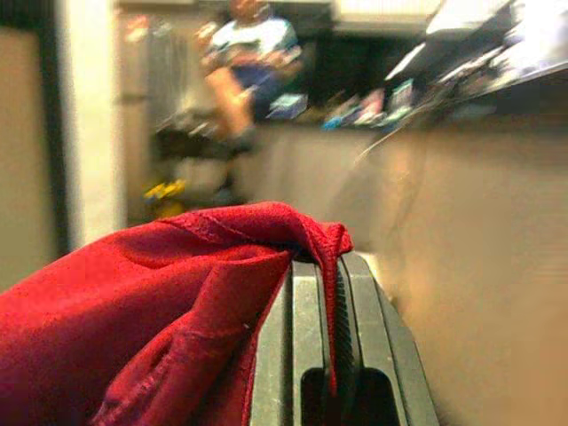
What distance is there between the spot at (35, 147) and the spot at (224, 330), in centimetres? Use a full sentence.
Going straight from the spot at (35, 147) to the spot at (224, 330) covers 105.8 cm.

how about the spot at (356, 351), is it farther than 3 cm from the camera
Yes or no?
yes

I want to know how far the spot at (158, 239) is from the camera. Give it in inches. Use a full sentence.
The depth of the spot at (158, 239) is 4.9 in.

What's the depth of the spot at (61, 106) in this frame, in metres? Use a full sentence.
Measured from the camera, the spot at (61, 106) is 0.948 m away.

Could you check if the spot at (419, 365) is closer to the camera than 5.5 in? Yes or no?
yes

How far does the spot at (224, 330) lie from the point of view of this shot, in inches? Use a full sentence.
In camera coordinates, the spot at (224, 330) has a depth of 3.3 in.

